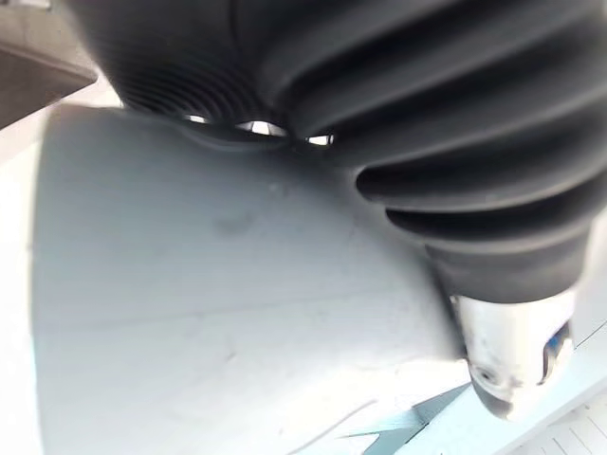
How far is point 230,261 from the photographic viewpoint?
2.63 inches

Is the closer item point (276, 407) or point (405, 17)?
point (405, 17)

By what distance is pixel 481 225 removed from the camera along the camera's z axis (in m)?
0.061

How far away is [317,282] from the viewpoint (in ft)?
0.242

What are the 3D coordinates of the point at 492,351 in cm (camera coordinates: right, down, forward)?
(5.2, 3.3, 8.3)

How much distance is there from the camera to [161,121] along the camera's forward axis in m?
0.067

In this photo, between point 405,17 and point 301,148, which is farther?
point 301,148

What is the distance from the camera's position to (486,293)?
0.072 meters

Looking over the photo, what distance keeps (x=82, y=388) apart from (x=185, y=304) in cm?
2.3

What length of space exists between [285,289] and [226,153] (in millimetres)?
36

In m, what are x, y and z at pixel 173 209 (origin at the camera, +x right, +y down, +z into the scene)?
(-0.030, -0.006, 0.063)

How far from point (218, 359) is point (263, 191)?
0.040 m

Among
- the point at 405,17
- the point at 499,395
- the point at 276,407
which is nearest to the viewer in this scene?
the point at 405,17

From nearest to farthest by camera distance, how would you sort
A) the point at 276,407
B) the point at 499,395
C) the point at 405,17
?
the point at 405,17 → the point at 276,407 → the point at 499,395

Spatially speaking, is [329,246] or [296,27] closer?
[296,27]

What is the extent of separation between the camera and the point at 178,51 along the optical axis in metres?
0.061

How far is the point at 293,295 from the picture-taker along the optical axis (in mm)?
72

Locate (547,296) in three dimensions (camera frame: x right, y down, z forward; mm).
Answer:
(57, 15, 69)

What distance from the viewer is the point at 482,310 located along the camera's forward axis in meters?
0.076

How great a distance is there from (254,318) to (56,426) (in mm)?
39

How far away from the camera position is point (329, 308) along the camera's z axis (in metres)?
0.075

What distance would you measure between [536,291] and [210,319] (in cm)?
7.6
